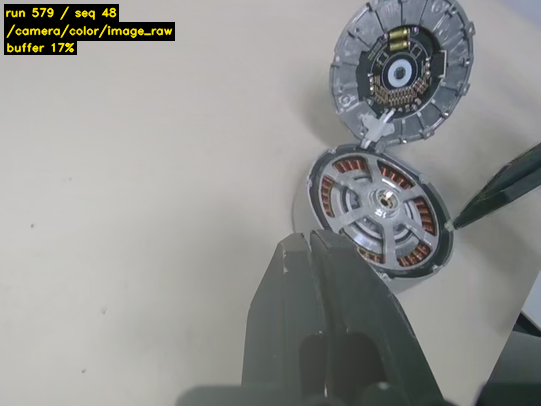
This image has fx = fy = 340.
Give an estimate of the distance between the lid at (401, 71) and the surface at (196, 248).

They're about 15.4cm apart.

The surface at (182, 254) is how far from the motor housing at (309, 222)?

6.7cm or so.

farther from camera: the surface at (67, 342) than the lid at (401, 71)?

no

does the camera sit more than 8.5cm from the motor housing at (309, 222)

yes

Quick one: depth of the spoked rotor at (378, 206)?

18.5cm or so.

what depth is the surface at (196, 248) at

Around 16.4cm.

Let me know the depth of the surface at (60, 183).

Approximately 16.0cm.

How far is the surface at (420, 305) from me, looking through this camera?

Approximately 18.9cm.

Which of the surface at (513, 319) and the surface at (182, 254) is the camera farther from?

The surface at (513, 319) is the more distant one.

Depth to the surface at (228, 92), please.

I'd estimate 23.1cm.

